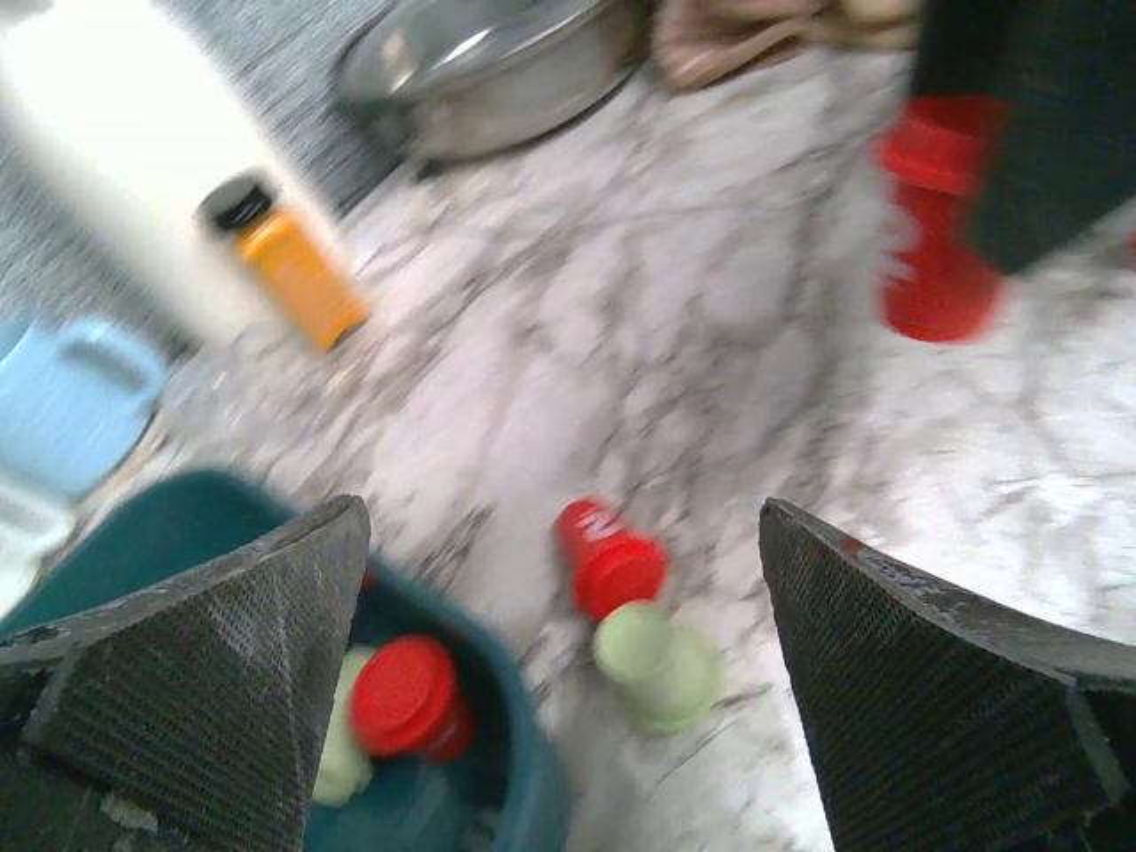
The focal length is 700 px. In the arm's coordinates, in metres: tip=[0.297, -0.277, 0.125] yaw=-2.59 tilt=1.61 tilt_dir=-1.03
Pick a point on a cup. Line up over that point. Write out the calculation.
Cup: at (80, 386)
Going straight down, the gripper lands at: (637, 660)
Offset right in the image ~ -0.325 m
Offset up in the image ~ 0.207 m
Image right, in the arm's axes = (cos(yaw), sin(yaw)) = (cos(-2.59), sin(-2.59)) = (-0.852, -0.524)
Image up, in the arm's axes = (-sin(yaw), cos(yaw)) = (0.524, -0.852)
Move = offset right * image right + offset up * image up = -0.325 * (-0.852, -0.524) + 0.207 * (0.524, -0.852) = (0.385, -0.006) m
New position = tip + move = (0.297, -0.277) + (0.385, -0.006) = (0.682, -0.283) m
Distance to move = sqrt(0.385**2 + (-0.006)**2) = 0.385 m
Lined up before moving (within 0.02 m)? 0.385 >= 0.02, so no
